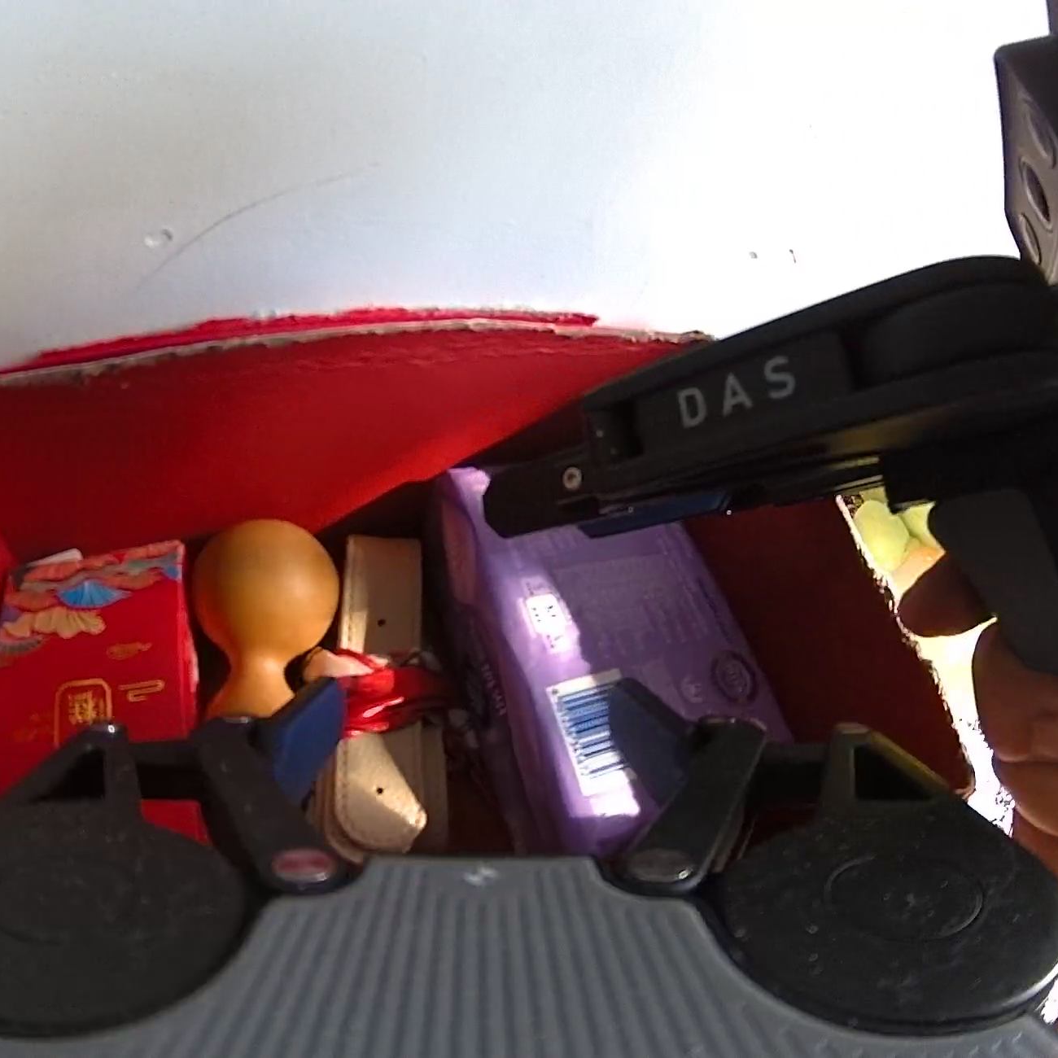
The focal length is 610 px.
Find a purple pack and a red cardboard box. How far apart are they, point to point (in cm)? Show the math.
Purple pack: pixel (559, 615), depth ~ 19.1 cm
Red cardboard box: pixel (212, 427), depth ~ 18.2 cm
Difference in the image plane ~ 12.8 cm
Depth difference = 19.1 - 18.2 = 0.9 cm
Straight-line distance = sqrt(difference in the image plane**2 + depth difference**2) = sqrt(12.8**2 + 0.9**2) = 12.8 cm
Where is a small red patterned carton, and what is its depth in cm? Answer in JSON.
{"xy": [93, 637], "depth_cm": 18.0}
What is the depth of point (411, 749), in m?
0.198
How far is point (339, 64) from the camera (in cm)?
11.6
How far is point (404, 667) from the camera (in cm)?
21.0
